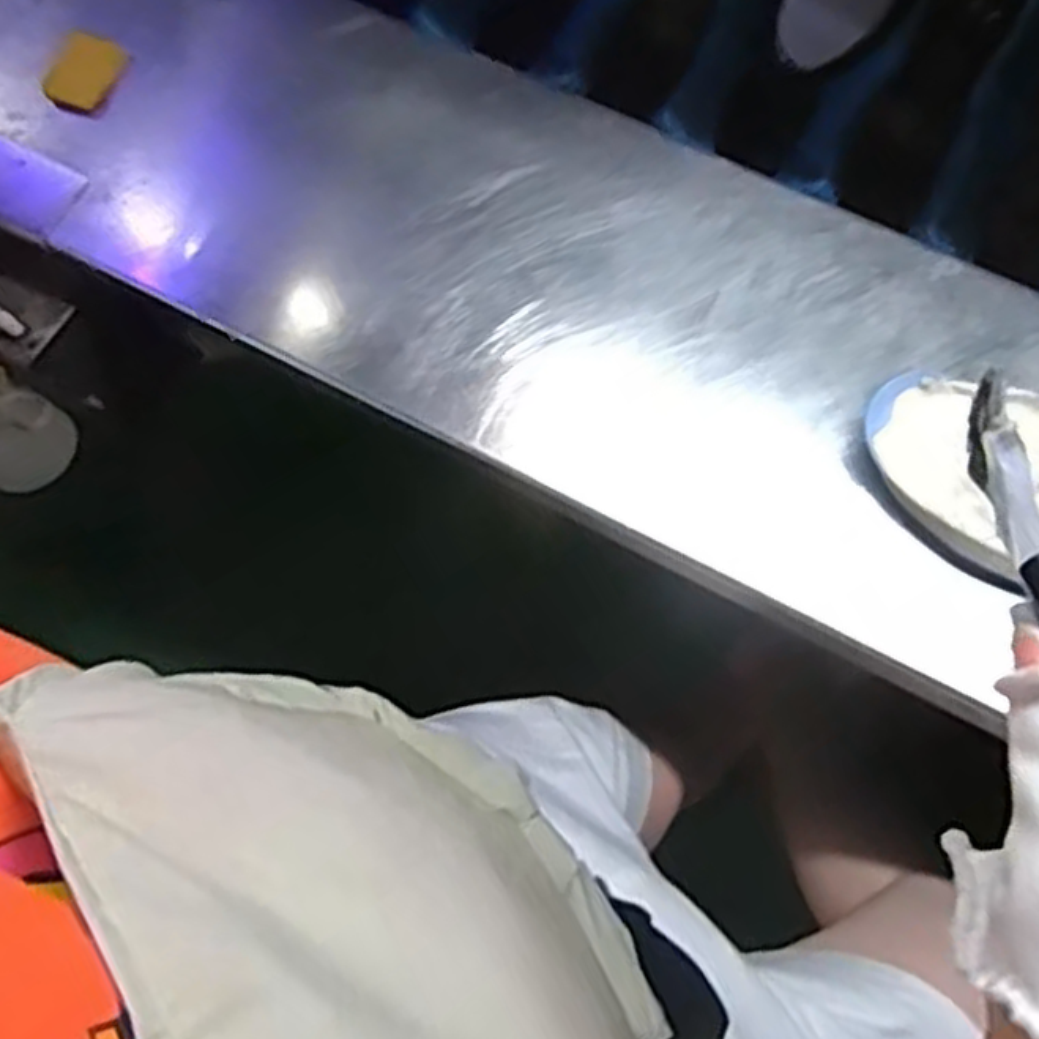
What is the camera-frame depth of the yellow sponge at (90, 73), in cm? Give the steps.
Edges: (103, 37), (66, 111)
True size parallel to the image plane ~ 5.3 cm
Size in the image = sqrt((103 - 66)**2 + (111 - 37)**2) = 83 px
Focal length ~ 1040 px
Depth = focal length * true size / size in the image = 1040 * 5.3 / 83 = 66.4 cm
